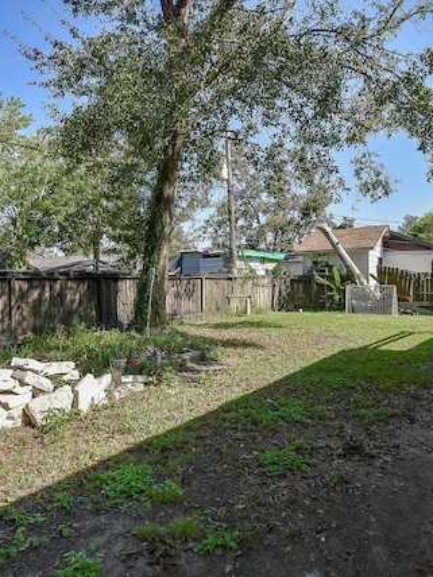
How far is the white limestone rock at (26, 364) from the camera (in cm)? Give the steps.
Edge pixels: (10, 361), (43, 367)
Actual size ~ 37.4 cm
Size in the image = sqrt((43 - 10)**2 + (367 - 361)**2) = 34 px
Focal length ~ 460 px
Depth = focal length * actual size / size in the image = 460 * 37.4 / 34 = 506.0 cm
